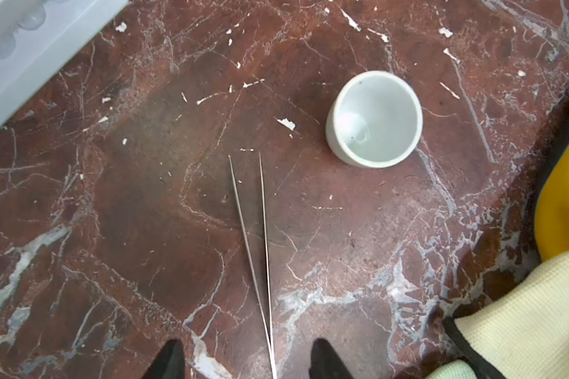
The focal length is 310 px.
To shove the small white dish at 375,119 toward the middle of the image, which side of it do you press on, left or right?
right
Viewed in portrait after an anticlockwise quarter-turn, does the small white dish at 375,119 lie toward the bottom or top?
top
